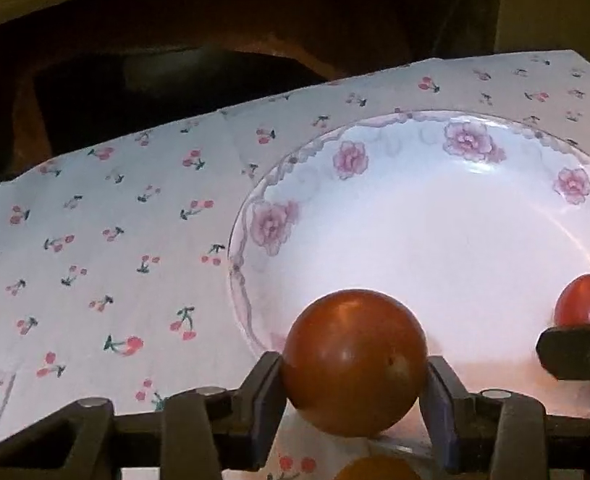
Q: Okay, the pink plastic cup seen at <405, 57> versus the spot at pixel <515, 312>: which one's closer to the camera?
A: pink plastic cup not visible
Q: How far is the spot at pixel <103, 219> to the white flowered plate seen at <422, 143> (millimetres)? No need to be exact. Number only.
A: 176
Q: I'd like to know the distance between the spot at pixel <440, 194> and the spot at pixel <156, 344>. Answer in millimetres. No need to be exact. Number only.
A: 152
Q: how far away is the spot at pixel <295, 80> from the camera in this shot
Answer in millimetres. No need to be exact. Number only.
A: 392
